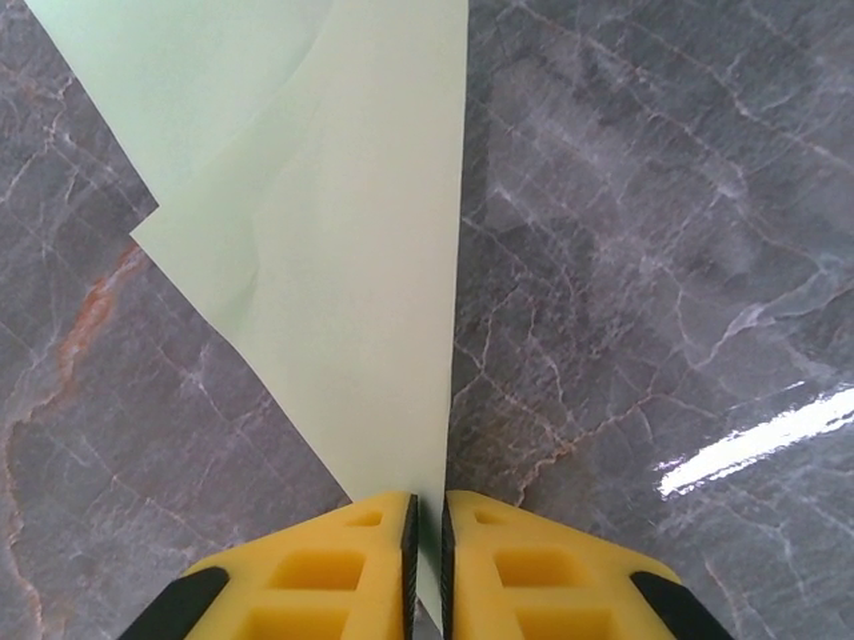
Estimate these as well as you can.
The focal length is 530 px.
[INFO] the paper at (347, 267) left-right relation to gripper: left
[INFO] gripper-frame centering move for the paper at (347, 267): left by 1.5 cm and up by 3.9 cm
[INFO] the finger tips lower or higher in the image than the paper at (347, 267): lower
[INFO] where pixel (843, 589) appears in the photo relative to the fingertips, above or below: below
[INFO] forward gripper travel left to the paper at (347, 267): 2.0 cm
